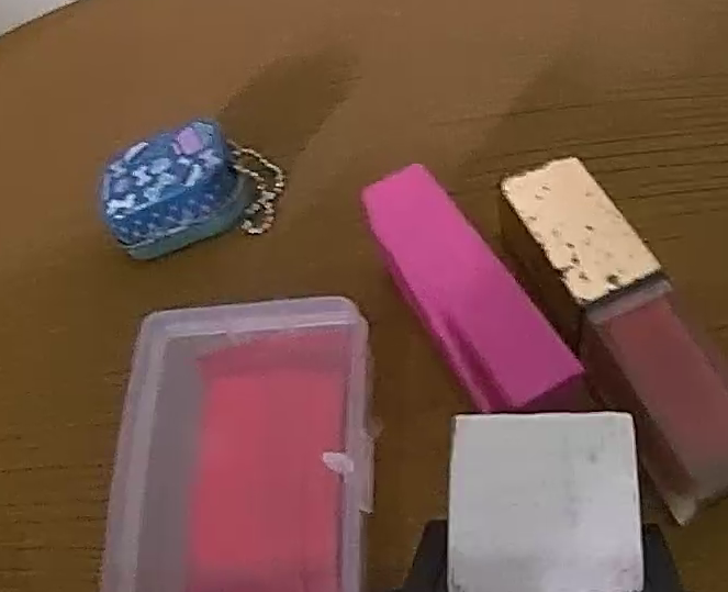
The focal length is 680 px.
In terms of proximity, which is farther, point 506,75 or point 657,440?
point 506,75

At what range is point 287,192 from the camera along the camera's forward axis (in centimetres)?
19.9

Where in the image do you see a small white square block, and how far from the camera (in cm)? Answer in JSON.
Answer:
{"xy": [545, 503], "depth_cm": 9.6}

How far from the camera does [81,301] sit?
198 millimetres

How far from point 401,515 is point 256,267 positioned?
0.265 feet

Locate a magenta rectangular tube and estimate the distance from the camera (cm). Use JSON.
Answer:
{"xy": [466, 289], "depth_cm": 13.3}

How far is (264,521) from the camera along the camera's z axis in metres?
0.136

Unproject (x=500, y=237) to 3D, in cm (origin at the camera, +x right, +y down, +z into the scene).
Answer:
(3.4, -1.5, 17.1)

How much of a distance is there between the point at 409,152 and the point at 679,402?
11.3 centimetres

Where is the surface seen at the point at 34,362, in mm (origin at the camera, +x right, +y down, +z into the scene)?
(-103, 18, 191)

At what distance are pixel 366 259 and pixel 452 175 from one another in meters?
0.035

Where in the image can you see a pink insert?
(246, 470)

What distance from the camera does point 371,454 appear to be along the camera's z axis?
145mm

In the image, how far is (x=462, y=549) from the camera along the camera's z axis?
0.096m

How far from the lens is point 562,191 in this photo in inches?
5.64

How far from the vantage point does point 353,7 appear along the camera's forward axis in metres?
0.247

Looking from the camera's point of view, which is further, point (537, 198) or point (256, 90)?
point (256, 90)

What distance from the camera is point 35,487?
168 millimetres

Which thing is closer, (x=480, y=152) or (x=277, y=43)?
(x=480, y=152)

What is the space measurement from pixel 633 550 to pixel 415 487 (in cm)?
6.1
